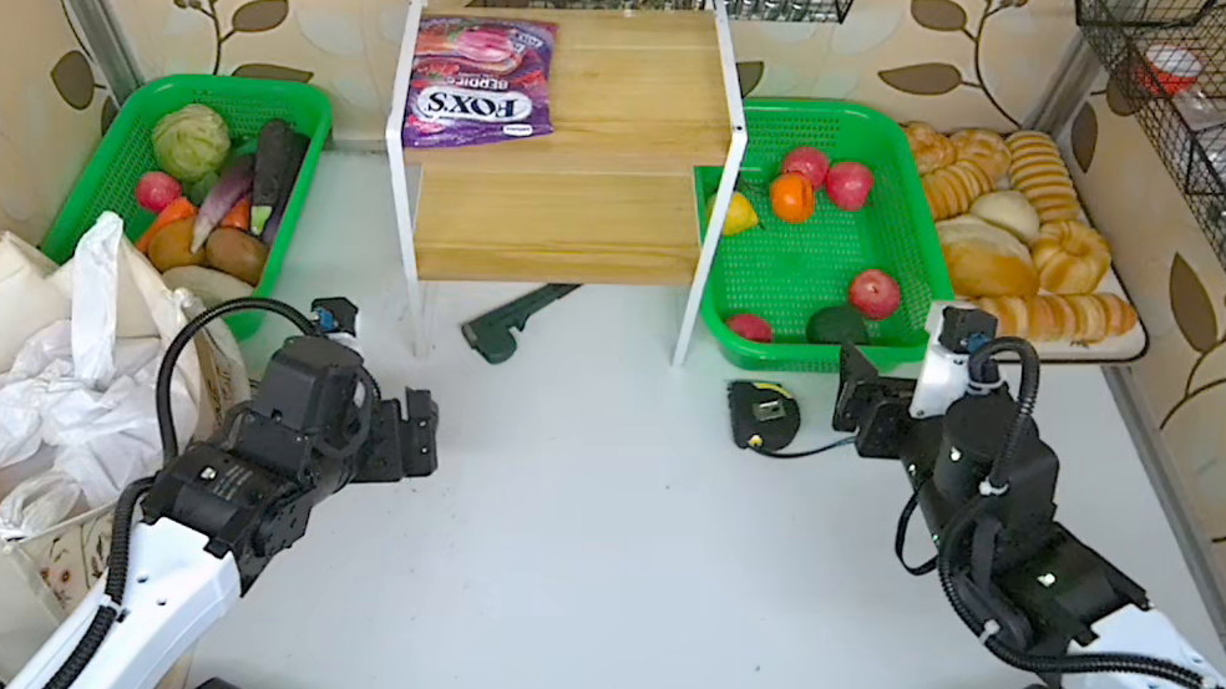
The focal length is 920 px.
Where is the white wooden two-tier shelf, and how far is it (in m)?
(522, 146), 0.764 m
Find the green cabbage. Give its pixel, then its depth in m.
(190, 141), 1.125 m
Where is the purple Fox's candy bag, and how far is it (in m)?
(460, 89), 0.780 m
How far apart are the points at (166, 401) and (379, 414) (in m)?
0.16
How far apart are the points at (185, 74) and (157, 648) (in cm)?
84.5
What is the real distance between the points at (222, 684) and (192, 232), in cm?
51.3
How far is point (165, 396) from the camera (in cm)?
66.8
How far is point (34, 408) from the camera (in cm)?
73.0
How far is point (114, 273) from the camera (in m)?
0.76
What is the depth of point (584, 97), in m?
0.81
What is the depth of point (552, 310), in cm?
106.6
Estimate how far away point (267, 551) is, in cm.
55.4
